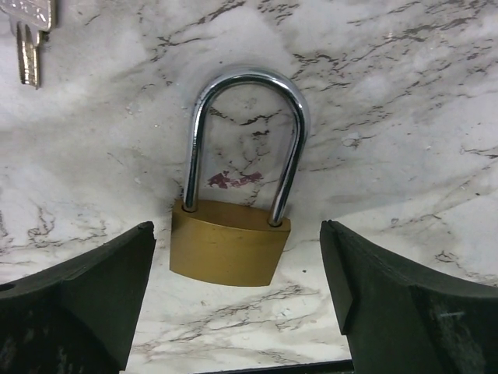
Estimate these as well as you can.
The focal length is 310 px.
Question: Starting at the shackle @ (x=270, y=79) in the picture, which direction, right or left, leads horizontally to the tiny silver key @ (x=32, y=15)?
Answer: left

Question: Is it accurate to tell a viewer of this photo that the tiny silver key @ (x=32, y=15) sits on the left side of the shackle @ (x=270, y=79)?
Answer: yes

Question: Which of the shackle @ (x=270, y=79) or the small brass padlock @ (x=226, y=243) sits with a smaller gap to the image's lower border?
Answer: the small brass padlock

